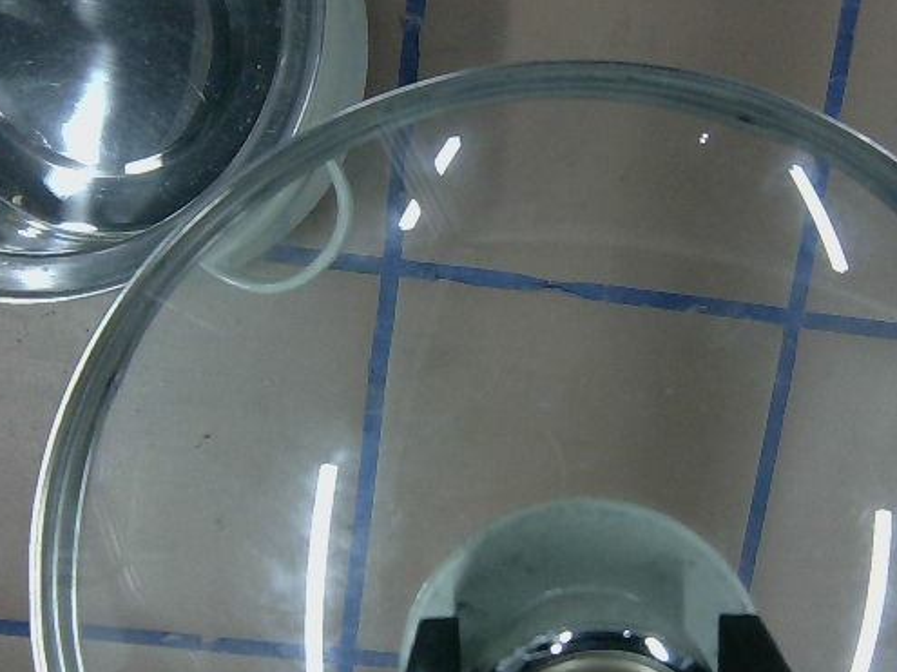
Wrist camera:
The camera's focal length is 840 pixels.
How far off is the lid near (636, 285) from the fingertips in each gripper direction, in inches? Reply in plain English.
Move the gripper 1.9in to the right, 2.7in up and 13.1in forward.
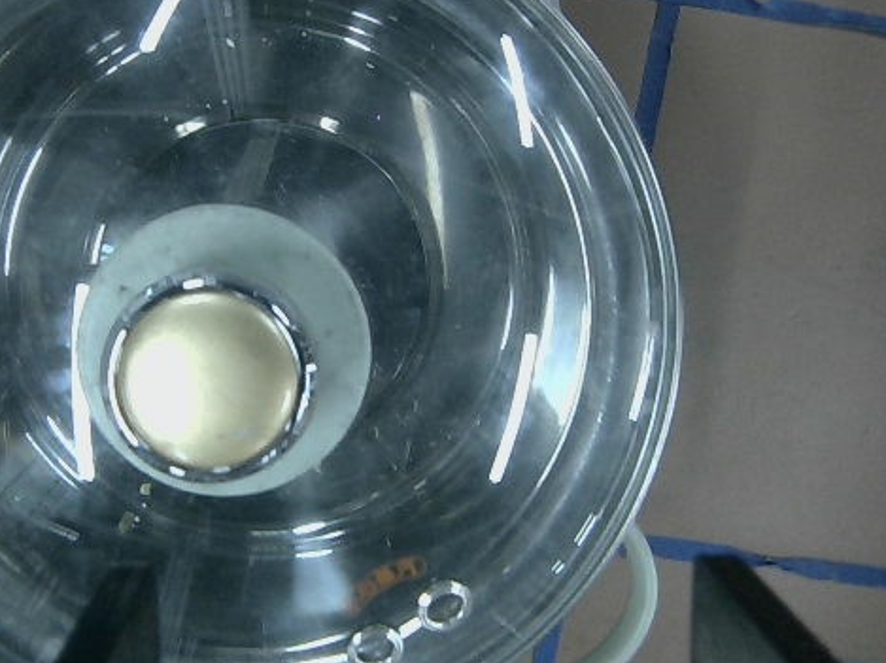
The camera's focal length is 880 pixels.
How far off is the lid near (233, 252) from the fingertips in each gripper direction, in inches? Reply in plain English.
Move the gripper 1.5in to the left, 2.2in up and 1.6in forward.
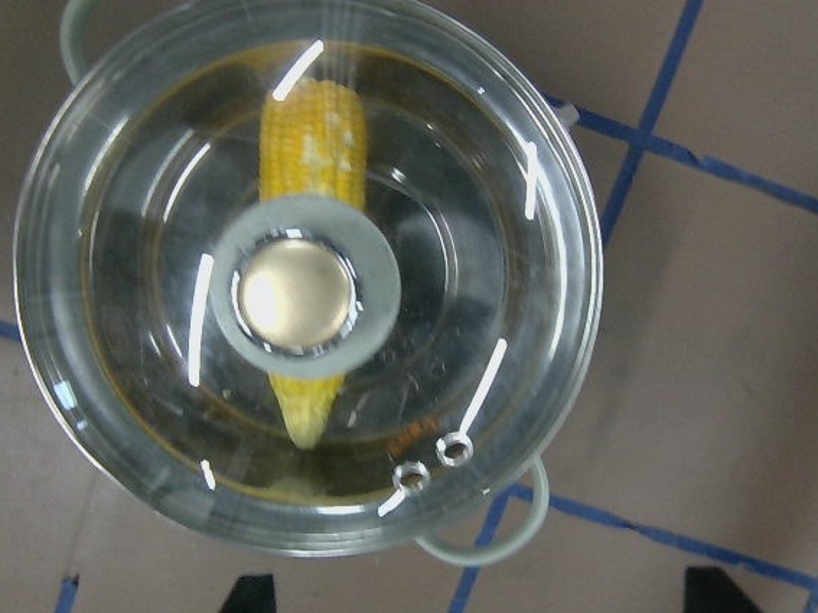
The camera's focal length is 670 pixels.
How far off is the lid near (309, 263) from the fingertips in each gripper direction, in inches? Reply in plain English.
Move the gripper 2.0in to the left, 3.1in up and 2.6in forward.
